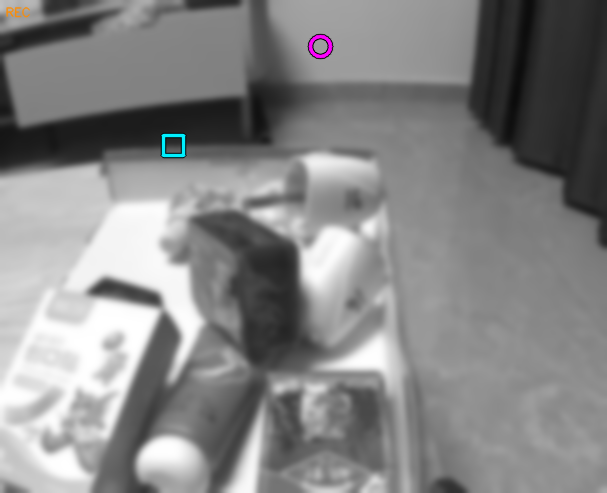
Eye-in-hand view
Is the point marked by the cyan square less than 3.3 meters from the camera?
Yes
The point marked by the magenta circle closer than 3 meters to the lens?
Yes
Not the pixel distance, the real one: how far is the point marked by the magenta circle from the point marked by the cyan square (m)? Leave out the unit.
0.60
